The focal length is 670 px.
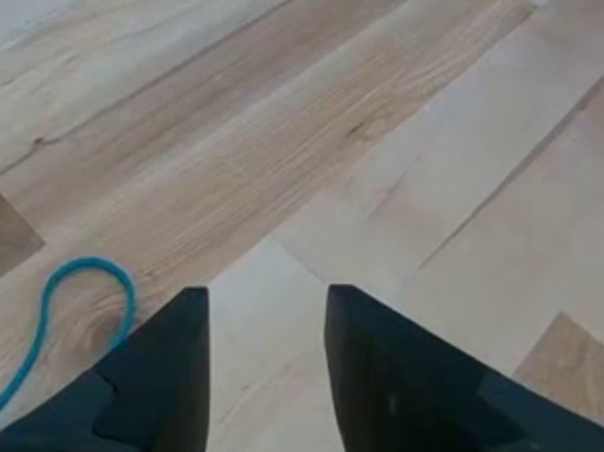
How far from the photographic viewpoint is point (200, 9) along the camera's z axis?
0.936 ft

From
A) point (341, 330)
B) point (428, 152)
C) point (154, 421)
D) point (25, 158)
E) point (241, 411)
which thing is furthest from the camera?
point (428, 152)

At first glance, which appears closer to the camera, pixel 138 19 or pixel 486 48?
pixel 138 19

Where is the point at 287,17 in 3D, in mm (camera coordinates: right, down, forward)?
(-7, -92, 295)

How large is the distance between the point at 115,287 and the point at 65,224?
2.8cm

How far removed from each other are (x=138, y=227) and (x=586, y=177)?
18.2 cm

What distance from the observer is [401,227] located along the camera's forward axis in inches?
9.79

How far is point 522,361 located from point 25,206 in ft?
0.560

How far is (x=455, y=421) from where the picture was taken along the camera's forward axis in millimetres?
68

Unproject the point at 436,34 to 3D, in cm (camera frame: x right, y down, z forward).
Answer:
(6.1, -8.8, 31.5)

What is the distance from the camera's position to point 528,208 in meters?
0.269

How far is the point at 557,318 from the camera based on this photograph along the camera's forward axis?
0.244 meters

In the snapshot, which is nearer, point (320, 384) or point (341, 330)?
point (341, 330)

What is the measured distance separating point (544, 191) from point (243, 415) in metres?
0.153

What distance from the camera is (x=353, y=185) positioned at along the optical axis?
0.254 m

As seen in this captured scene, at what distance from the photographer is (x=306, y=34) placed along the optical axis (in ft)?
0.960

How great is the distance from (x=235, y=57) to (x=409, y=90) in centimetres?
7.5

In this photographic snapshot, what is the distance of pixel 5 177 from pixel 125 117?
50mm

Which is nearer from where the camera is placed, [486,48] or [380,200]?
[380,200]

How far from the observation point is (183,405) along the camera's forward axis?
7.1 cm

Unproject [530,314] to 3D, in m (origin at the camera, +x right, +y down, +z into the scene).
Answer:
(0.077, 0.030, 0.243)

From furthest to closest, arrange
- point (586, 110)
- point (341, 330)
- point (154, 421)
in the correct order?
point (586, 110) → point (341, 330) → point (154, 421)

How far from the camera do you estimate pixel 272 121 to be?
0.261 meters
